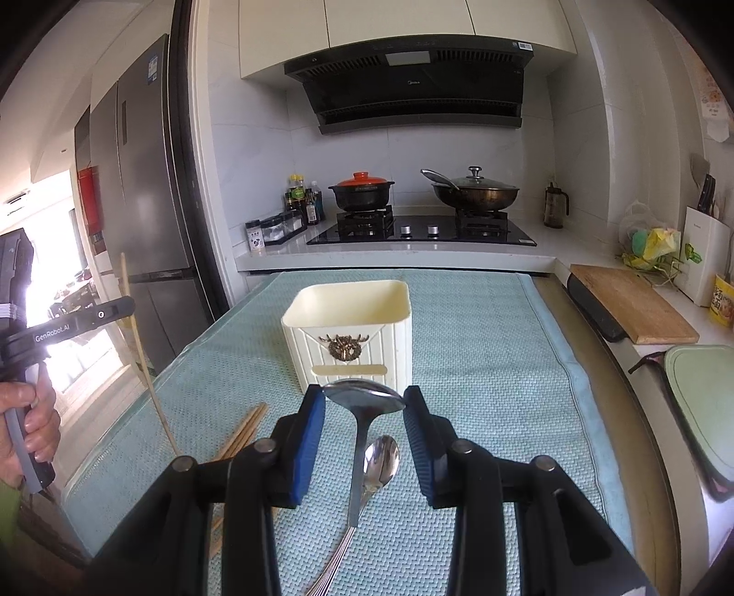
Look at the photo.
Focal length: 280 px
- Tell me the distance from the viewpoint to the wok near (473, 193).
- 78.6 centimeters
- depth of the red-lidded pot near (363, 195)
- 95.2 centimeters
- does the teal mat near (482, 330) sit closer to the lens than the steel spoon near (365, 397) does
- no
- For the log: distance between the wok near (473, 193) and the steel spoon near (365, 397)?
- 86.6 centimeters
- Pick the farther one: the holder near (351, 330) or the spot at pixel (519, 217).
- the spot at pixel (519, 217)
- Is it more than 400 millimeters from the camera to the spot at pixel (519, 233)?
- yes
